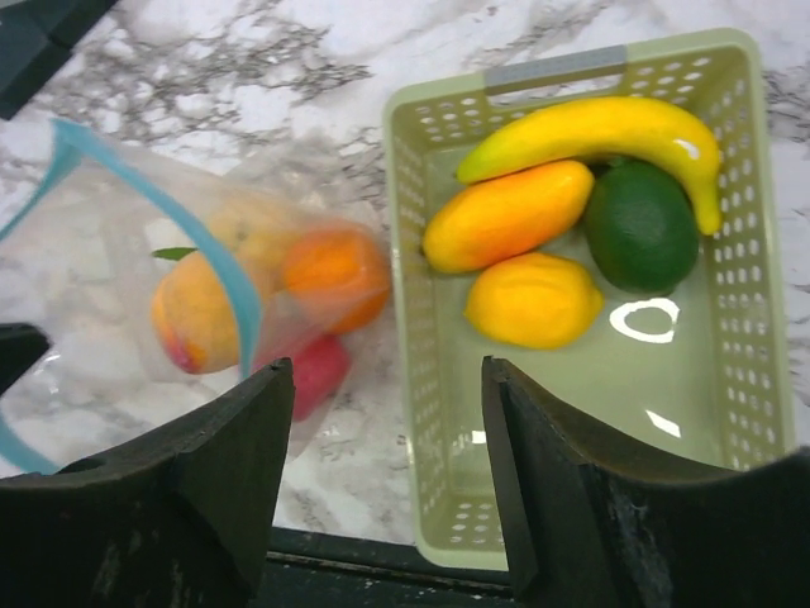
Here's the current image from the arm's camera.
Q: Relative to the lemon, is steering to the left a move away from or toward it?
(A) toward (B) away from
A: B
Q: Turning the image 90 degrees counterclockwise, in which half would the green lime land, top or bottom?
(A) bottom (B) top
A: B
